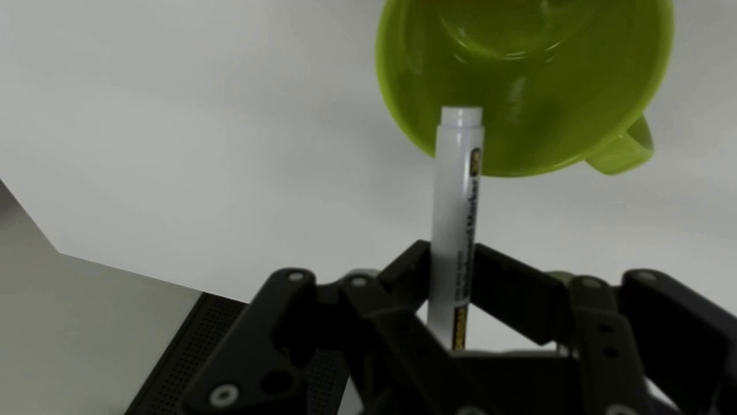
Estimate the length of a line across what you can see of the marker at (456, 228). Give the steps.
Actual size ≈ 1.4 cm
Edges: (432, 227), (475, 229)
Size in the image = sqrt((475 - 432)^2 + (229 - 227)^2) = 43 px
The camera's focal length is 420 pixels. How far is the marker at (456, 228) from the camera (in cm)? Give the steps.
Depth = focal length * actual size / size in the image = 420 * 1.4 / 43 = 13.7 cm
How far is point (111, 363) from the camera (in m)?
0.752
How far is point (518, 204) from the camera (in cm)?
29.1
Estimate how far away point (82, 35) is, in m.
0.287
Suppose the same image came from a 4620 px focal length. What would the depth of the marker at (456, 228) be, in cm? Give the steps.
Depth = focal length * actual size / size in the image = 4620 * 1.4 / 43 = 150.4 cm
